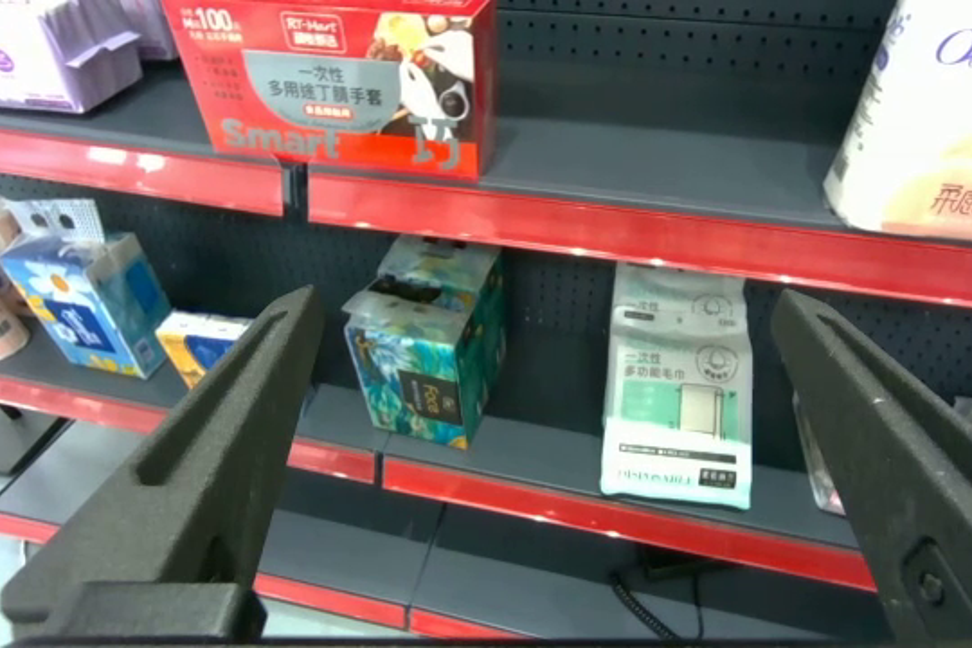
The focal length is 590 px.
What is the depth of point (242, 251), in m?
0.876
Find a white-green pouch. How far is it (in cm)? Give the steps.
Position in the image: (677, 402)
Edge pixels: (608, 381), (750, 391)
Size in the image = √((750 - 608)² + (391 - 381)²) = 142 px
Actual size ≈ 16.4 cm
Depth = focal length · actual size / size in the image = 590 · 16.4 / 142 = 68.1 cm
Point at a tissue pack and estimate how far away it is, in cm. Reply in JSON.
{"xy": [26, 54], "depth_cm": 49.1}
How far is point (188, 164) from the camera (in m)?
0.484
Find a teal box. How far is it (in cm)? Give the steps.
Position in the image: (85, 281)
Edge pixels: (60, 238), (152, 374)
Size in the image = √((152 - 60)² + (374 - 238)²) = 164 px
Actual size ≈ 19.3 cm
Depth = focal length · actual size / size in the image = 590 · 19.3 / 164 = 69.4 cm
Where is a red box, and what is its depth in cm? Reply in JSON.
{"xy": [350, 81], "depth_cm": 42.1}
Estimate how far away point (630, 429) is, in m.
0.679
